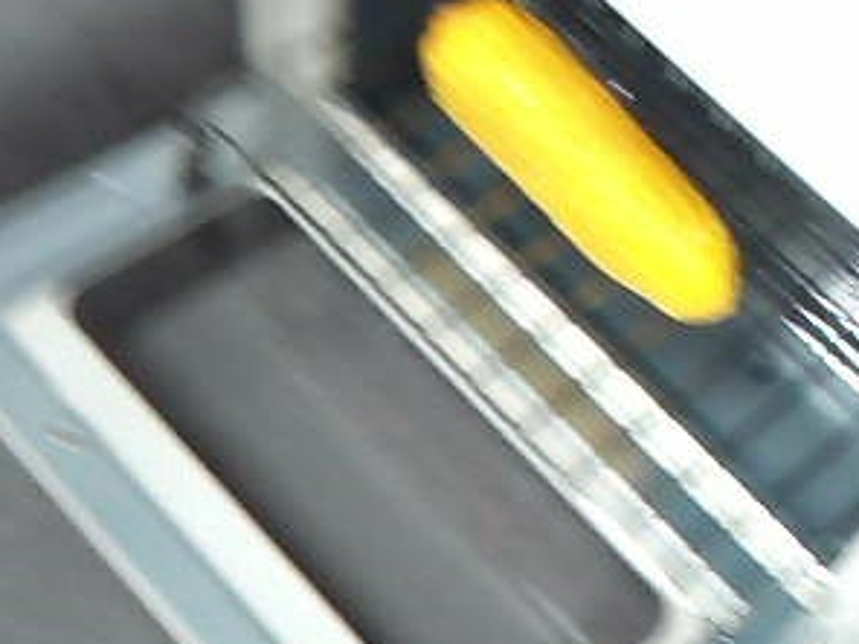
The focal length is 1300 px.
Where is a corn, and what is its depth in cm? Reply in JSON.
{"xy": [506, 79], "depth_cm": 42.7}
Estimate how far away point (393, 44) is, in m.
0.48
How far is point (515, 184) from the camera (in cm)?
44.8
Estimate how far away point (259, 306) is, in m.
0.51
